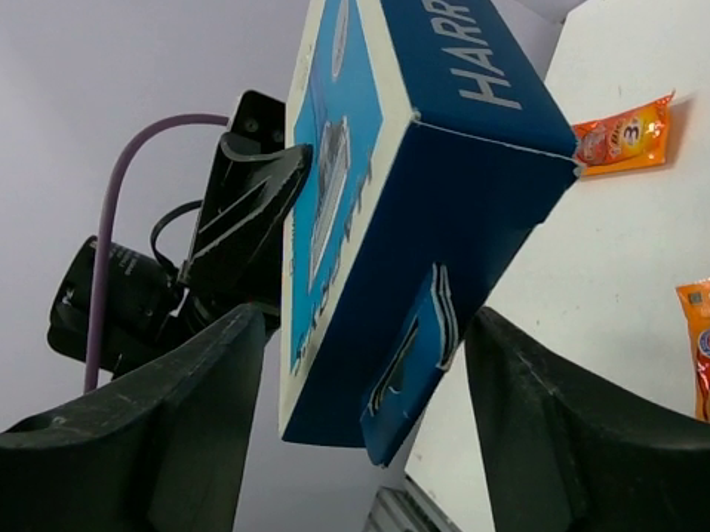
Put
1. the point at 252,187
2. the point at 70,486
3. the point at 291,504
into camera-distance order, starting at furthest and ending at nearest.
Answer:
the point at 291,504
the point at 252,187
the point at 70,486

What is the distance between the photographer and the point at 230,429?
0.391 feet

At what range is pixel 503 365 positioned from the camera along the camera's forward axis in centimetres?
10.4

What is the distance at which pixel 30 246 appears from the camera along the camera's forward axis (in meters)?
0.704

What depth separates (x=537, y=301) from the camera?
63.8cm

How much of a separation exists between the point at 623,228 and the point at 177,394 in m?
0.540

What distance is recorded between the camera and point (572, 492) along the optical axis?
0.229ft

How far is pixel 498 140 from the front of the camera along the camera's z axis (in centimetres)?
9.7

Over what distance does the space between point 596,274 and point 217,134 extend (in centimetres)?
49.2

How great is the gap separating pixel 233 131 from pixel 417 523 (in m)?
0.533

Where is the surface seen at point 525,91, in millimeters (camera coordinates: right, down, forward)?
(33, -34, 110)

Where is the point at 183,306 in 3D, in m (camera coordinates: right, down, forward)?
(-0.102, 0.023, 0.348)

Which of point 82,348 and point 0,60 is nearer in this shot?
point 82,348

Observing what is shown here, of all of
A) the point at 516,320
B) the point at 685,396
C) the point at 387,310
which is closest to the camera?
the point at 387,310

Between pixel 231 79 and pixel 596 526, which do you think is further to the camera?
pixel 231 79

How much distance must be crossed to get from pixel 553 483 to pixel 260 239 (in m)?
0.179

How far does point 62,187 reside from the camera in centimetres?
71.1

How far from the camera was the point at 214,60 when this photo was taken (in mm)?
753

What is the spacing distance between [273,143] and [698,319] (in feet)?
1.022

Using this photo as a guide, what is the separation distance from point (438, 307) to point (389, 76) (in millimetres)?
46

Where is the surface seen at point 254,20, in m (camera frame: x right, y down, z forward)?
(-0.135, -0.330, 0.765)

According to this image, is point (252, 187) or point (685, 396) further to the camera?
point (685, 396)

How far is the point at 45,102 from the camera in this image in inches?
27.66
